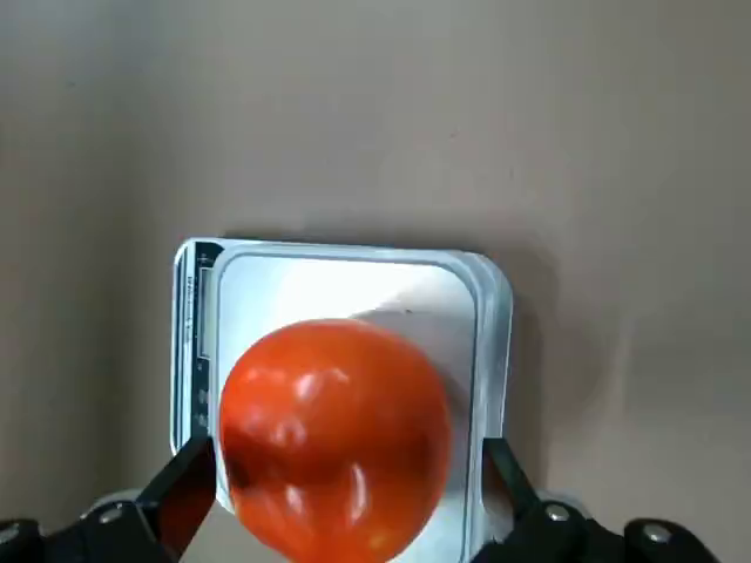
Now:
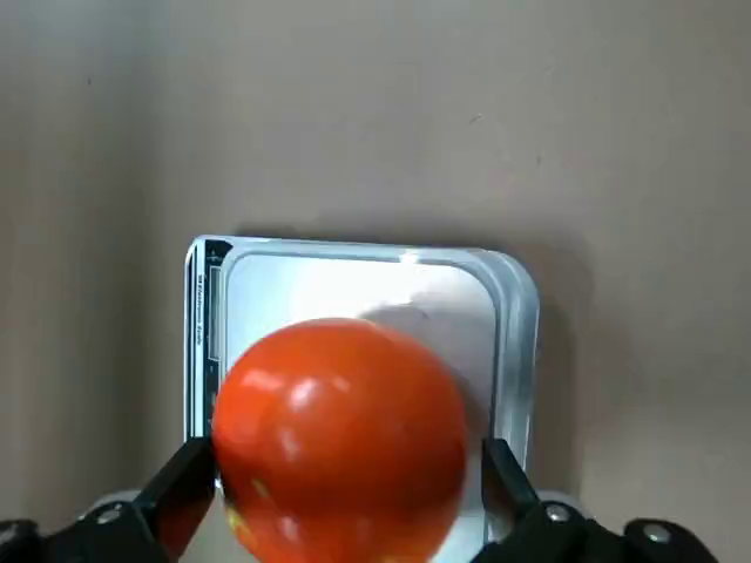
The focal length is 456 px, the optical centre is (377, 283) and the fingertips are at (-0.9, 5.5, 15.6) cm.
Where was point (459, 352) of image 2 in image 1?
[441, 345]
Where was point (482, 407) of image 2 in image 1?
[463, 395]
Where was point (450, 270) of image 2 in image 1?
[431, 270]
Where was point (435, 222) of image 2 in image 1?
[416, 227]
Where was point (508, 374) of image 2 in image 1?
[485, 366]
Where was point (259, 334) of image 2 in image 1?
[259, 334]
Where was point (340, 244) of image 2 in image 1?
[330, 246]
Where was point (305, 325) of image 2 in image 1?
[304, 325]
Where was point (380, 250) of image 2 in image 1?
[368, 252]
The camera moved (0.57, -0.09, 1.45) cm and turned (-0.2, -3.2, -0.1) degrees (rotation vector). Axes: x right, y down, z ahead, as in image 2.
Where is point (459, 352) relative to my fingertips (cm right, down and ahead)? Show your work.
Match in image 1: (441, 345)
Lens distortion: small
With the camera's turn undone = (441, 345) rotated by (0.2, 3.2, 0.1) degrees = (467, 344)
Disparity in x = 467 - 459 = 8 px, too small to triangulate
Estimated depth ~ 16.5 cm
Right of the camera = (x - centre x) * depth / focal length = (459 - 377) * 16.5 / 456 = 3.0 cm
Down from the camera = (y - centre y) * depth / focal length = (352 - 283) * 16.5 / 456 = 2.5 cm
From the fingertips = (right, down, depth) - fingertips = (3.0, 2.5, 16.5) - (-0.9, 5.5, 15.6) = (3.9, -3.0, 0.9) cm
Would closing now pinch that exact spot? no
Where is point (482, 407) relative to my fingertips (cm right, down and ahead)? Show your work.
Match in image 1: (463, 395)
Lens distortion: small
With the camera's turn undone = (463, 395) rotated by (0.2, 3.2, 0.1) degrees = (489, 395)
Disparity in y = 395 - 407 = -12 px
Pixels from centre = 395 - 283 = 112 px
Depth = (focal length * move down - pixels from centre * move ahead) / disparity = (456 * (-0.09) - 112 * 1.45) / (-12) = (-41.04 - 162.4) / (-12) = -203.44 / (-12) = 17.0 cm
Right of the camera = (x - centre x) * depth / focal length = (482 - 377) * 17.0 / 456 = 3.9 cm
Down from the camera = (y - centre y) * depth / focal length = (407 - 283) * 17.0 / 456 = 4.6 cm
From the fingertips = (right, down, depth) - fingertips = (3.9, 4.6, 17.0) - (-0.9, 5.5, 15.6) = (4.8, -0.9, 1.4) cm
Would closing now pinch that exact spot? maybe
